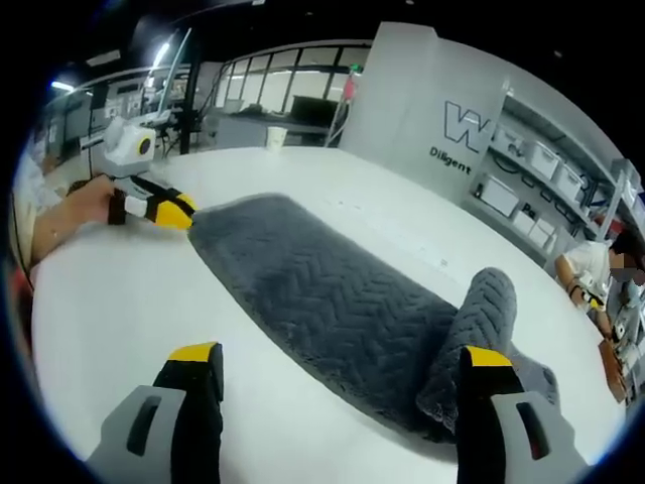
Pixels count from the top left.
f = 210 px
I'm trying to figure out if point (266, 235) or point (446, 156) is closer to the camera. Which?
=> point (266, 235)
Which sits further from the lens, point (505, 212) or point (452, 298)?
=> point (505, 212)
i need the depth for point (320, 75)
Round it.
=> around 2.94 meters
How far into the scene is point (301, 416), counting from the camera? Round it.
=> around 0.11 meters
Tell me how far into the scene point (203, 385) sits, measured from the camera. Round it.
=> around 0.06 meters
